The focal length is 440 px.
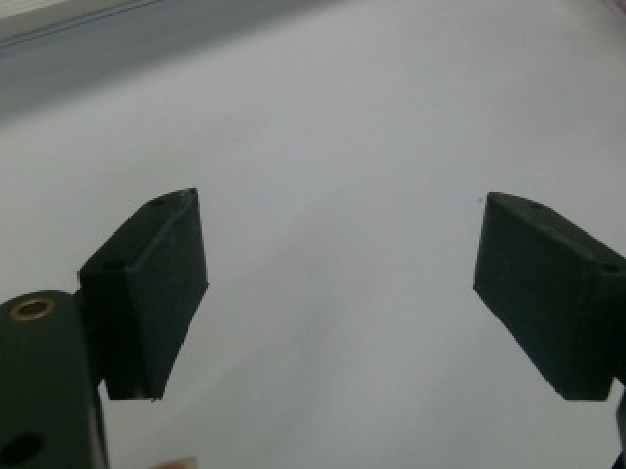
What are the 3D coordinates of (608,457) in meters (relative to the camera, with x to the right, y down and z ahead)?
(0.115, 0.087, 0.172)

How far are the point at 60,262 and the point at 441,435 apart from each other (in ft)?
0.511

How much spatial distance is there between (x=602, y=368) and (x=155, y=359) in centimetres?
8.2

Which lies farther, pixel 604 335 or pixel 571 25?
pixel 571 25

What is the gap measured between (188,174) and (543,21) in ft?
0.957

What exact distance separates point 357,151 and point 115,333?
0.169 meters

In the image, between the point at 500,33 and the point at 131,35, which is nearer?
the point at 131,35

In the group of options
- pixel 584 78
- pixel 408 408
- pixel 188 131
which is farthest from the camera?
pixel 584 78

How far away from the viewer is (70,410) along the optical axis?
0.055 metres

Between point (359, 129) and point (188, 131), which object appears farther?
point (359, 129)

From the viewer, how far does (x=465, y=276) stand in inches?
7.89

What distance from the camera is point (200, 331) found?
0.536ft

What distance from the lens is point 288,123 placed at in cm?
22.4

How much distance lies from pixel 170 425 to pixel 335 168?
0.132 m

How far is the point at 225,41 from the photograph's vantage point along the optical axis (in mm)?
243

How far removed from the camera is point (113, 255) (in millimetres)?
78

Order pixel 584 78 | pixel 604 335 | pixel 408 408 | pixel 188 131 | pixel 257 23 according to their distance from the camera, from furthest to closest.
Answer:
pixel 584 78, pixel 257 23, pixel 188 131, pixel 408 408, pixel 604 335

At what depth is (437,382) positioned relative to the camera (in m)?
0.173

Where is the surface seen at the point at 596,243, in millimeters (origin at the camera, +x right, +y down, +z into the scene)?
(53, 2, 82)

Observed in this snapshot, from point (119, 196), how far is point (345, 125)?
116mm

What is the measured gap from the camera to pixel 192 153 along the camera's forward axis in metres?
0.202

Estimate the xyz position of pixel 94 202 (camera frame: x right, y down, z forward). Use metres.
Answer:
(-0.089, -0.013, 0.180)

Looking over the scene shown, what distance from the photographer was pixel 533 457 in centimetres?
16.6
